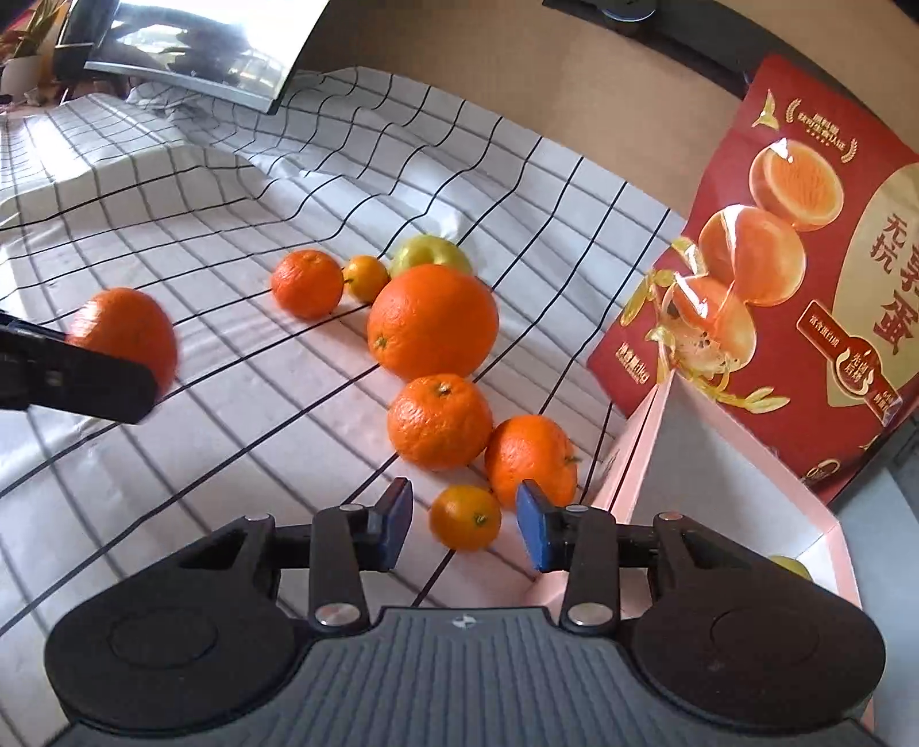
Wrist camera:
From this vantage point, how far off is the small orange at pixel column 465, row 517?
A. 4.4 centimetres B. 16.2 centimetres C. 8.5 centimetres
B. 16.2 centimetres

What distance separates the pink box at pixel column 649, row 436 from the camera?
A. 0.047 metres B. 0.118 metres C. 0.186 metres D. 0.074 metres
C. 0.186 metres

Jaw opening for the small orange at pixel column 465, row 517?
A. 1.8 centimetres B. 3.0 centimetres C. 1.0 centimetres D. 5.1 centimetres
B. 3.0 centimetres

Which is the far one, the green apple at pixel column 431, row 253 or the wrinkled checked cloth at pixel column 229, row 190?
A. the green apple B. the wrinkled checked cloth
B. the wrinkled checked cloth

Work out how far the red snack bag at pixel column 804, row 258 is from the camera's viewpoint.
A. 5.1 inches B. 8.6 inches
B. 8.6 inches

